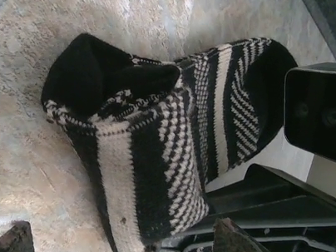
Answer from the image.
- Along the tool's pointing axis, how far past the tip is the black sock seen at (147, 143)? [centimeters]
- Estimated 1.3 cm.
